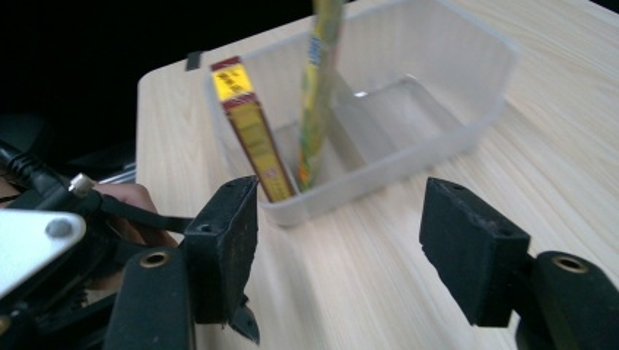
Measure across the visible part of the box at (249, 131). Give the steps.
Physical size ≈ 2.2 cm
Edge pixels: (236, 137), (266, 124)
Size in pixels = √((266 − 236)² + (137 − 124)²) = 33 px
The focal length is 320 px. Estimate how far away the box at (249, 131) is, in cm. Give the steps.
Distance = focal length × physical size ÷ size in pixels = 320 × 2.2 ÷ 33 = 21.3 cm
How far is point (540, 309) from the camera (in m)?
0.062
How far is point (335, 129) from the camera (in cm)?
34.6
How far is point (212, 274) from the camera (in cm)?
6.9
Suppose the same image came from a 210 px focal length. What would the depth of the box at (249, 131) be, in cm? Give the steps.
Distance = focal length × physical size ÷ size in pixels = 210 × 2.2 ÷ 33 = 14.0 cm
